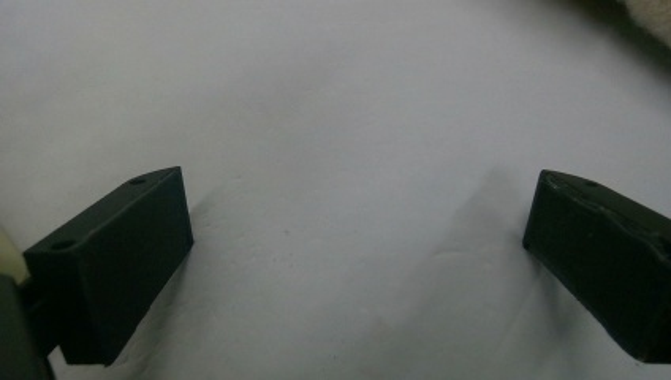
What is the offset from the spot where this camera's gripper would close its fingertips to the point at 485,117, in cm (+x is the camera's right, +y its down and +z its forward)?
(4.1, -2.6, 0.4)

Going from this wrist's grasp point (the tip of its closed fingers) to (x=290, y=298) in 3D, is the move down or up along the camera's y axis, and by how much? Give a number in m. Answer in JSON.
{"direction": "down", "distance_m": 0.027}

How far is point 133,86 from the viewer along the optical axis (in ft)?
0.383

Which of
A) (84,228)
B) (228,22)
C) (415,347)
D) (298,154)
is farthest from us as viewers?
(228,22)

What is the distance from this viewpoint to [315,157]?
108 mm

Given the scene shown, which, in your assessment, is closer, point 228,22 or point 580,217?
point 580,217

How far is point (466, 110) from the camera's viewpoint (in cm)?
11.7

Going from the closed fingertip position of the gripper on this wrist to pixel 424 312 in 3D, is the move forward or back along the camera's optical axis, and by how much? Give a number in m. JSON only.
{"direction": "back", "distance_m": 0.021}

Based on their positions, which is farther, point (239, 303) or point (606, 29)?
point (606, 29)

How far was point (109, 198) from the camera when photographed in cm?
7.1

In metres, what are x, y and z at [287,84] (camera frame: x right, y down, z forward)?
(-0.017, -0.037, 0.119)

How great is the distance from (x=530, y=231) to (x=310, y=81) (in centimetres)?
8.4

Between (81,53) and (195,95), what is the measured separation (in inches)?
1.86

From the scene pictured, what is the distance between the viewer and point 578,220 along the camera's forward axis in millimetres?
68

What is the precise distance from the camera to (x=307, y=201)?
10.2 cm

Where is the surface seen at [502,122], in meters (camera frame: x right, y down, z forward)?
(0.056, -0.023, 0.115)

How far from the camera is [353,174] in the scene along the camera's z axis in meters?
0.106

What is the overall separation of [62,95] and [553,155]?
0.164 meters

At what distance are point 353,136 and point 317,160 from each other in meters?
0.015

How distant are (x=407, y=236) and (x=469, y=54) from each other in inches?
3.00

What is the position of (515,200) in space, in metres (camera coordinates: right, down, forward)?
(0.054, 0.003, 0.104)

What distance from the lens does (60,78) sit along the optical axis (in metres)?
0.117

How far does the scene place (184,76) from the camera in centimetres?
11.9

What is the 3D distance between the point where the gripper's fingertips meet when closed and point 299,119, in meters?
0.033

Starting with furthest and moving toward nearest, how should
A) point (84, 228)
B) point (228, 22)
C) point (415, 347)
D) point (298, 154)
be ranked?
point (228, 22), point (298, 154), point (415, 347), point (84, 228)

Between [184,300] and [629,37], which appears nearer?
[184,300]

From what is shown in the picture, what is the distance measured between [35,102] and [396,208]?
0.123 meters
